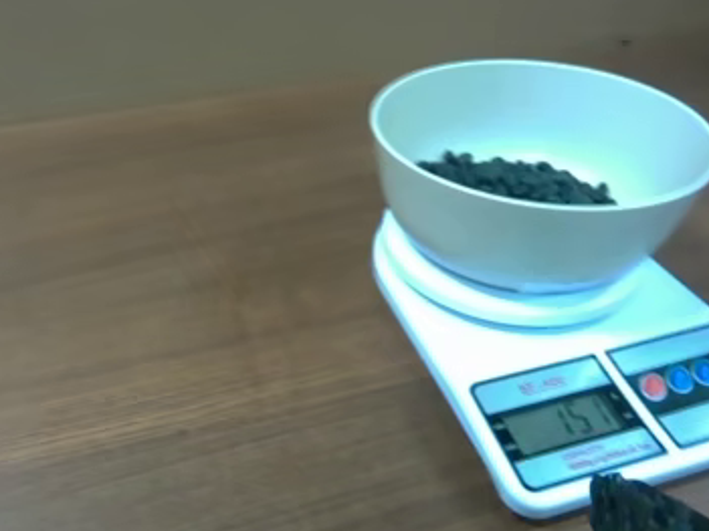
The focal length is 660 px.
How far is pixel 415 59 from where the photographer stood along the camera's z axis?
0.663 metres

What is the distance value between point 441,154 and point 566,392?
0.556 ft

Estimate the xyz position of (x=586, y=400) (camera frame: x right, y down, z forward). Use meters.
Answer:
(0.104, 0.061, 0.303)

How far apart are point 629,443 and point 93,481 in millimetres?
232

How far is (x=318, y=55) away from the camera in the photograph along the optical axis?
62.3 cm

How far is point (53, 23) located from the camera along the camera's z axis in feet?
1.716

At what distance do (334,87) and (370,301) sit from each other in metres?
0.306

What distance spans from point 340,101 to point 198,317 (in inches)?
11.81

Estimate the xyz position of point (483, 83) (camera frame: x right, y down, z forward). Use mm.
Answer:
(77, -109, 403)

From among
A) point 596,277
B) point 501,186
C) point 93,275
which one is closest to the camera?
point 596,277

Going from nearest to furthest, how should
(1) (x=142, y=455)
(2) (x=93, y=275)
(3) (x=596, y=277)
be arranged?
(1) (x=142, y=455) < (3) (x=596, y=277) < (2) (x=93, y=275)

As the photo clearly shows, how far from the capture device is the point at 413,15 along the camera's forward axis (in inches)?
24.95

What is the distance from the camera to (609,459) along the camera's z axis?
280mm

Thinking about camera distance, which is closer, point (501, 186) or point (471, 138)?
point (501, 186)

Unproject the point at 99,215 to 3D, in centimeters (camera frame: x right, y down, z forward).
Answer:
(-17.7, -3.5, 44.3)

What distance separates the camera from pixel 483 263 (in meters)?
0.310

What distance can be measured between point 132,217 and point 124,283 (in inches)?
2.91

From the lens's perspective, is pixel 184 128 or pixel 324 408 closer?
pixel 324 408

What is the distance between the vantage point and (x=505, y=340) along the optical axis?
324 millimetres

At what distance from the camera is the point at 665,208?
0.938 feet

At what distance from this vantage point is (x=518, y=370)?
31.0 cm

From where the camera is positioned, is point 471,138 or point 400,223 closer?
point 400,223

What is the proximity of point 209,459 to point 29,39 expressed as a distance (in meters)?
0.414
